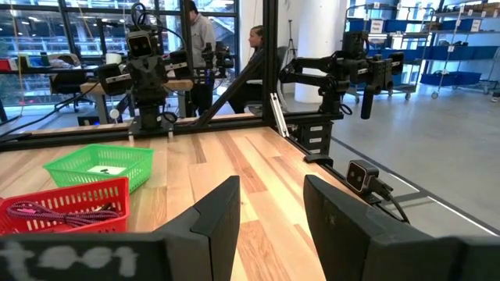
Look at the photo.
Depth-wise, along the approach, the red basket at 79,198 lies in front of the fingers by 215 mm.
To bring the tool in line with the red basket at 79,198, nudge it left.
